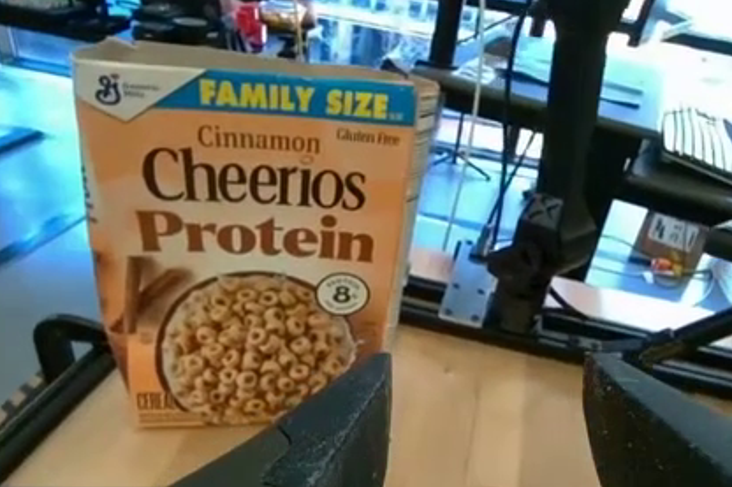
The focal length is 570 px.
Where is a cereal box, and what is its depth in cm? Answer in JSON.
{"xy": [257, 153], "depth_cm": 37.0}
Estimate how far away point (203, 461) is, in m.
0.458
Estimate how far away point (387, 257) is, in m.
0.436
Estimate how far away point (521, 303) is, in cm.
61.4
